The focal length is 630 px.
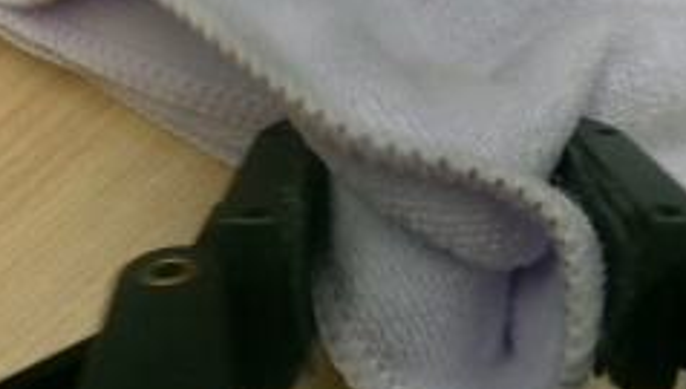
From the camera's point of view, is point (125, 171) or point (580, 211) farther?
point (125, 171)

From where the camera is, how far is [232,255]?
0.07 meters

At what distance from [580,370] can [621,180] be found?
0.079ft

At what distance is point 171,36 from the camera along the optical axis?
0.334 feet

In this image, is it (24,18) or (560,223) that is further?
(24,18)

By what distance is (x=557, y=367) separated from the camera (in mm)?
78

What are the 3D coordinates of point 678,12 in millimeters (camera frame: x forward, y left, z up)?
(103, -58, 31)

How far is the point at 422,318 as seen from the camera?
0.279ft

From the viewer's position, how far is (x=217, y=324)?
6.2cm

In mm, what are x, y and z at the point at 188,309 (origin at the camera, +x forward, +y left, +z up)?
(65, 15, -12)

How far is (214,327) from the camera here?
0.204ft

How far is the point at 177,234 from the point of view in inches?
4.41

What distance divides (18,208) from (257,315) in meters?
0.06

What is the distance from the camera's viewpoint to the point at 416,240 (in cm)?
8.8

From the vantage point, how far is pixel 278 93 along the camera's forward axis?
8.7cm

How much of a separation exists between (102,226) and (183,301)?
5.4 cm

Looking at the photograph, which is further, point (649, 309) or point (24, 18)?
point (24, 18)

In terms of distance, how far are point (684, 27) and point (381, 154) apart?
0.192 feet

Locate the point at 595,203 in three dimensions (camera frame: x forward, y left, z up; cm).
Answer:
(7.8, -3.3, -0.1)

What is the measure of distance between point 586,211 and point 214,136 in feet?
0.21

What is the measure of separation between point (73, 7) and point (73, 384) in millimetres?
66
